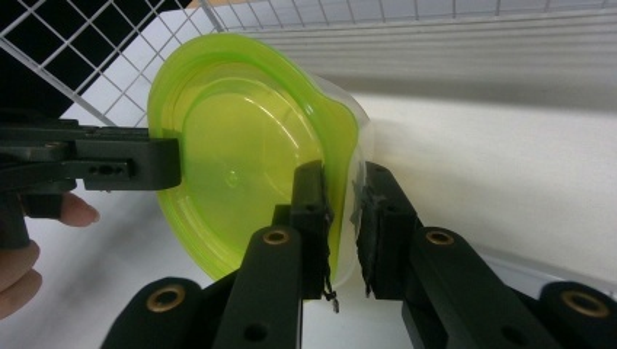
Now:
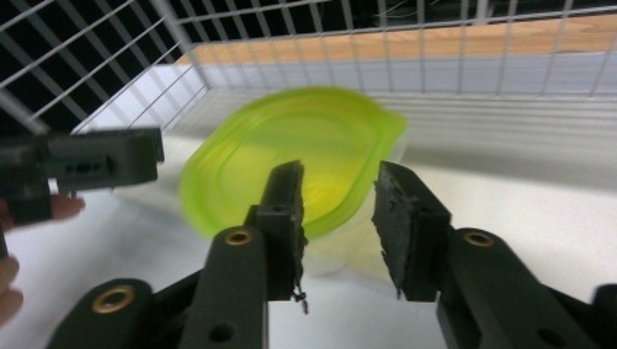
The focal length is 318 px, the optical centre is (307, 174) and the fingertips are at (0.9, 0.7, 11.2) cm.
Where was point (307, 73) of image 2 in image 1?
[323, 6]
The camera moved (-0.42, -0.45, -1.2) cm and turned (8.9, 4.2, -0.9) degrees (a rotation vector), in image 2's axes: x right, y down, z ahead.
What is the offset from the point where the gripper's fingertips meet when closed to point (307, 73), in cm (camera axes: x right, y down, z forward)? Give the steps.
Same point in image 1: (323, 6)
Lens distortion: small
With the camera's turn undone = (323, 6) rotated by (-8.9, -4.2, 0.9) degrees = (301, 65)
Parallax in y = 65 - 73 = -8 px, too small to triangulate
Depth by eye ≈ 31.5 cm
Right of the camera = (x - centre x) * depth / focal length = (307 - 307) * 31.5 / 318 = 0.0 cm
Down from the camera = (y - centre y) * depth / focal length = (73 - 174) * 31.5 / 318 = -10.0 cm
Offset = (right, down, depth) - fingertips = (0.0, -10.0, 31.5) - (0.9, 0.7, 11.2) = (-0.9, -10.7, 20.3) cm
Between the fingers? no
